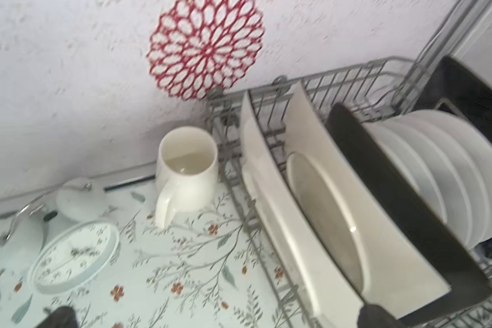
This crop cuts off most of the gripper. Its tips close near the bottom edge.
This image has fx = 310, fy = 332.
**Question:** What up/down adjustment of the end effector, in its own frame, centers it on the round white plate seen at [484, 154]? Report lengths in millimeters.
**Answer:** The TCP, moving up or down in the gripper's own frame to center on the round white plate seen at [484, 154], needs to go 74 mm down.

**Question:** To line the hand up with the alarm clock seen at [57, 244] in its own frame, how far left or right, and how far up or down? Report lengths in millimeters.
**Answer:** To line the gripper up with the alarm clock seen at [57, 244] in its own frame, it should move 164 mm left and 124 mm down.

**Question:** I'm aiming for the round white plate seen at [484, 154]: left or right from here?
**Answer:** It's right for the round white plate seen at [484, 154].

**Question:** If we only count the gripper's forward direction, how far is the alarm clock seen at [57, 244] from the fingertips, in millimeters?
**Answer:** Approximately 164 mm.

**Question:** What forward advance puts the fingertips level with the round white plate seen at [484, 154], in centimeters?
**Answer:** Approx. 24.1 cm.

